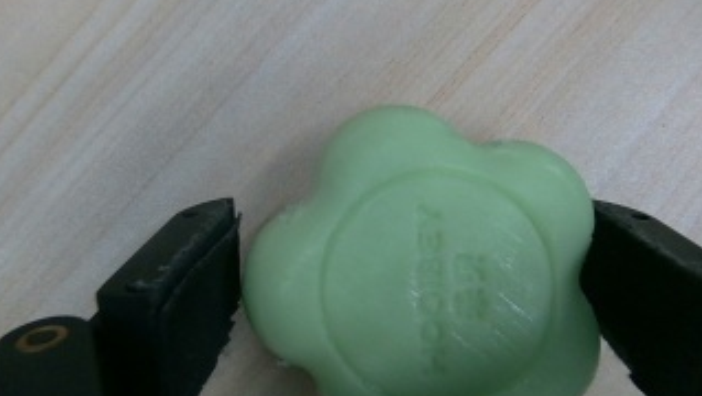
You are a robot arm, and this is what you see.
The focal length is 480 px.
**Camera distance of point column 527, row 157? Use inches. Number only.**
3.0

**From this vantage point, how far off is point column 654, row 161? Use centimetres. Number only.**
11.5

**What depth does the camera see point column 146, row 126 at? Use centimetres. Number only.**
11.5

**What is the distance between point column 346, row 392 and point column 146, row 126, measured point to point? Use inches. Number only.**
3.1

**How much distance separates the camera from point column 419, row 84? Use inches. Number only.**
4.6

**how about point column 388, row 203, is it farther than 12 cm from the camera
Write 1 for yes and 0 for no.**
0

